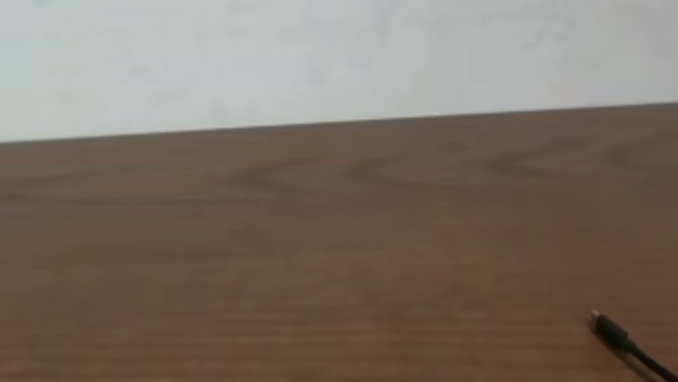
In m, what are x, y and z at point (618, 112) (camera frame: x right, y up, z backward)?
(0.250, 0.070, -0.629)

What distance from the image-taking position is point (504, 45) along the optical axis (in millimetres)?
608

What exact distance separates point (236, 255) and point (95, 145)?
0.228 m

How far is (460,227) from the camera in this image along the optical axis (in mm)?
465

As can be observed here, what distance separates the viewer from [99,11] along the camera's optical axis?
0.562m

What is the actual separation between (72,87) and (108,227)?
0.585 feet

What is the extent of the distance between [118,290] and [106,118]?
9.65 inches

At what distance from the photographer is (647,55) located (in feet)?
2.049

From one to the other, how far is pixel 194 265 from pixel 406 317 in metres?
0.140

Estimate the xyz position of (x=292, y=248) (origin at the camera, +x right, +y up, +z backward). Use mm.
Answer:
(-31, -38, -445)

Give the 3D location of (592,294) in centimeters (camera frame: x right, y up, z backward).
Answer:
(14.6, -6.0, -39.7)

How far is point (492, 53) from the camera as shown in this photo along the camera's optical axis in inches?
24.05

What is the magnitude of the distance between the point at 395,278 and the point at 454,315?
4.8 centimetres

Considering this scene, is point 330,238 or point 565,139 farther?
point 565,139

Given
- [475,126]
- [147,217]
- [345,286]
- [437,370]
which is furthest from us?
[475,126]

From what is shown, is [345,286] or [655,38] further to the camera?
[655,38]

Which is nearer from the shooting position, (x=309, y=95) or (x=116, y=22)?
(x=116, y=22)

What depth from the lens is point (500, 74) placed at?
620mm

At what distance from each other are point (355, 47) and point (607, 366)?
1.148ft

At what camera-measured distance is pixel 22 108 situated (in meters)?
0.594

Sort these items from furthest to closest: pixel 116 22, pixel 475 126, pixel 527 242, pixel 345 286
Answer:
pixel 475 126
pixel 116 22
pixel 527 242
pixel 345 286

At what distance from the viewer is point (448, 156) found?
55.9cm

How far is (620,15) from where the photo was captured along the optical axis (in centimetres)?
60.5
